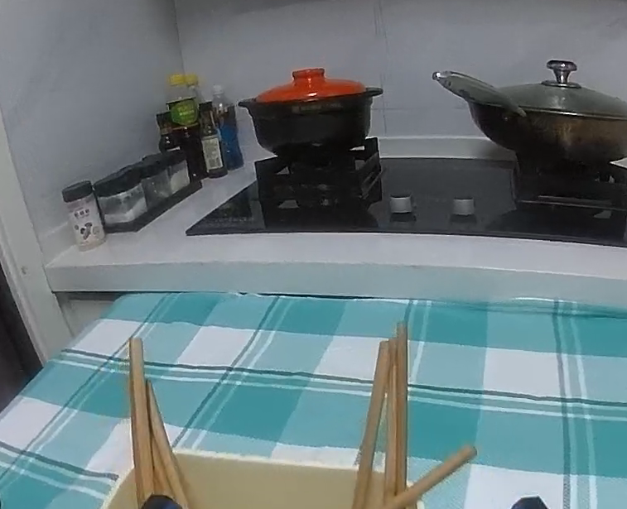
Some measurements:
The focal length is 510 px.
i need the depth for the spot at pixel (243, 12)
A rough figure will do. Don't use digits.
Answer: one hundred ten centimetres
i need the depth for the lidded wok near (559, 121)
A rough figure will do. Don't use digits.
Answer: sixty-three centimetres
i need the depth for the orange lid near (312, 89)
A rough figure will do. Don't use digits.
Answer: eighty-two centimetres
i need the depth for the spot at pixel (292, 362)
A rough figure will do. Don't use digits.
Answer: fifty-three centimetres
i need the depth for the spot at pixel (21, 306)
A rough figure will do. Don't use digits.
Answer: seventy-six centimetres
i need the depth for the spot at pixel (55, 183)
A rough figure will do. Don't use digits.
Answer: eighty-two centimetres
I need to know: is the spot at pixel (480, 242) nearer the camera than the spot at pixel (457, 455) is? Return a boolean.
Answer: false
I want to know how far the orange lid near (312, 89) is from the lidded wok near (559, 121). A rough figure will do. Don't use digits.
Answer: thirty-nine centimetres
